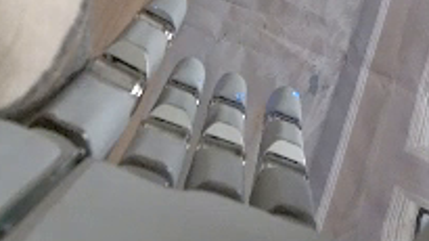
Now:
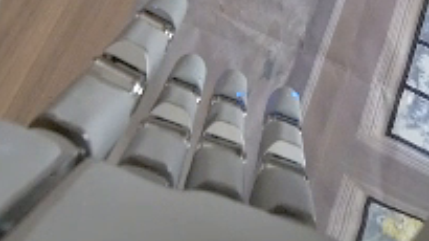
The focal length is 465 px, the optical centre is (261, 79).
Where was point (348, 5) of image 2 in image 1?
[391, 14]
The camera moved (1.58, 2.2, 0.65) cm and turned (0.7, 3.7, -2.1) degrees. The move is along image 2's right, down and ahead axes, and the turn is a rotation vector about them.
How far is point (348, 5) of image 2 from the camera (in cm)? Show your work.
Match in image 1: (391, 14)
Lens distortion: small, but non-square pixels can throw off triangulation
Depth ≈ 53.4 cm
